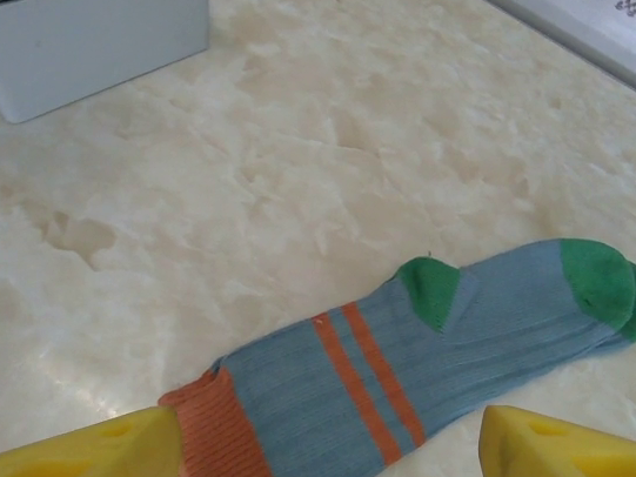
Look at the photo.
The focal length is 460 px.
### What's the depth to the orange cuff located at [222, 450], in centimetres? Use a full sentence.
Looking through the camera, the orange cuff located at [222, 450] is about 22.0 centimetres away.

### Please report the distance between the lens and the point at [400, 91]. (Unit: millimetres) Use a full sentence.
The depth of the point at [400, 91] is 385 millimetres.

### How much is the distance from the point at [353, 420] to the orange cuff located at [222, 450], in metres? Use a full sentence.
From the point at [353, 420] to the orange cuff located at [222, 450] it is 0.069 metres.

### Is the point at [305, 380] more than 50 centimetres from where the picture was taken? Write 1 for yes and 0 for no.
0

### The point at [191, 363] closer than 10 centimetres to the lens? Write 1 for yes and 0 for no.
0

